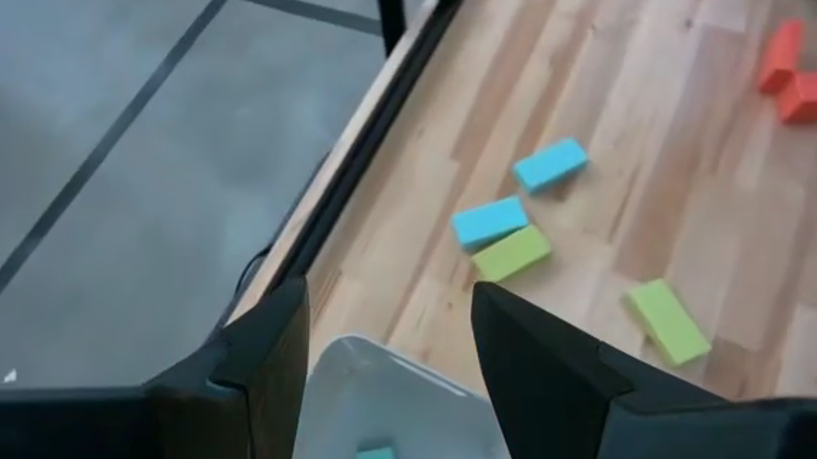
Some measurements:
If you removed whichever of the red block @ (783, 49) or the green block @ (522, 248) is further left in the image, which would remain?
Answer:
the red block
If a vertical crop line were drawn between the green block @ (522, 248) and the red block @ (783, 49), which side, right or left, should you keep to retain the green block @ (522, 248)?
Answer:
left
